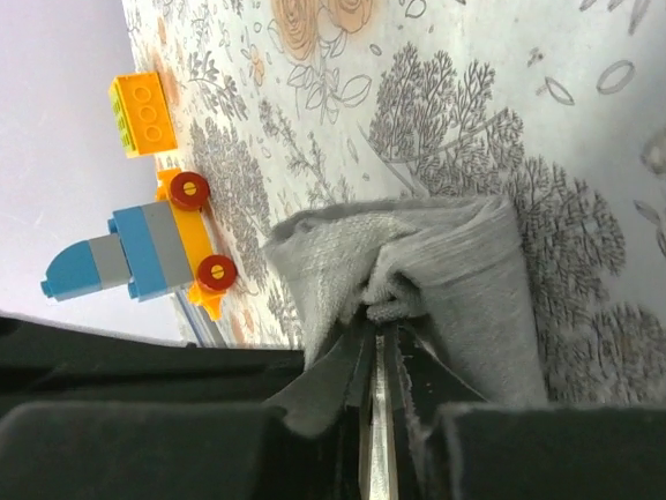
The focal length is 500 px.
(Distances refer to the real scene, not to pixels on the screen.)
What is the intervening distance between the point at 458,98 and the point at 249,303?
10.64 inches

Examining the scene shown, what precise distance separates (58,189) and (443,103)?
586 mm

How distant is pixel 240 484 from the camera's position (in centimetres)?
3.2

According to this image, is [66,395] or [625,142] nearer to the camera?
[625,142]

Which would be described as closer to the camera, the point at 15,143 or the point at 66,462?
the point at 66,462

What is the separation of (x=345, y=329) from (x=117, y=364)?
0.054m

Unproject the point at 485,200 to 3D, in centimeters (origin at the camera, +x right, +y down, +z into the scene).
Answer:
(3.7, -1.2, 11.8)

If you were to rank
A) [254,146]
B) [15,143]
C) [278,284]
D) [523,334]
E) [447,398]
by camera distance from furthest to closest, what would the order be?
[15,143] > [278,284] > [254,146] > [523,334] > [447,398]

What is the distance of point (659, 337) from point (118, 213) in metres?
0.352

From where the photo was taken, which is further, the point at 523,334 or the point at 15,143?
the point at 15,143

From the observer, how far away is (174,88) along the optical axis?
390 mm

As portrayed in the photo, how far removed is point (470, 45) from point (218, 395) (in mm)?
101

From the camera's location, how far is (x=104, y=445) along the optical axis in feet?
0.111

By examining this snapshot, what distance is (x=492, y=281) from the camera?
4.34 inches

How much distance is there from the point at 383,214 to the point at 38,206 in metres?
0.591

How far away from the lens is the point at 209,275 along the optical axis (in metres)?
0.369

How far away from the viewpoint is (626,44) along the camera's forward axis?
80mm

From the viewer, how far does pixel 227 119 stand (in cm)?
29.3

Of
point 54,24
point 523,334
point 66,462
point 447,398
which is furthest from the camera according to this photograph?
point 54,24

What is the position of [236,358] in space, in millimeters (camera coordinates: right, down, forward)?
(-24, 28, 130)

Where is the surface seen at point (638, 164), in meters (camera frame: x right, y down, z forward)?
(0.054, -0.015, 0.083)

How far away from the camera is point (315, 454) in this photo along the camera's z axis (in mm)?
45

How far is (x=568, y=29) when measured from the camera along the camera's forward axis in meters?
0.089
